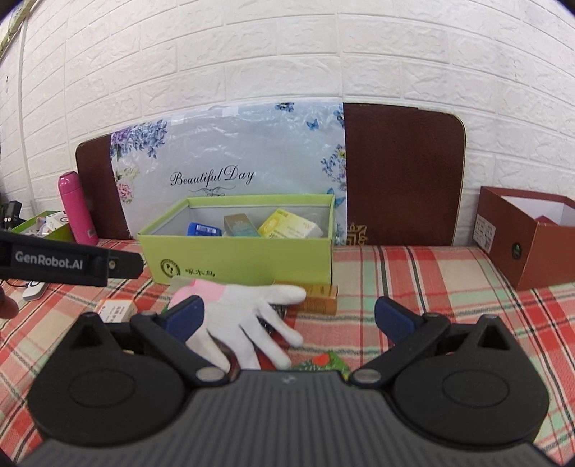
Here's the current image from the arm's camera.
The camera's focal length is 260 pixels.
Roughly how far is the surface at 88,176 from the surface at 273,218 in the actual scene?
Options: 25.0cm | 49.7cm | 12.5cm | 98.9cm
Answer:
49.7cm
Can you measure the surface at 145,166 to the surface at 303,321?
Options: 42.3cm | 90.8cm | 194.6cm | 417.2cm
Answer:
42.3cm
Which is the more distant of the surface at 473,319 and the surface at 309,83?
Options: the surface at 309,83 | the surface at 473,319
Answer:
the surface at 309,83
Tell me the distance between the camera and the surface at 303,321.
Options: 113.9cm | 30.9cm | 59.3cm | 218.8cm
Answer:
30.9cm
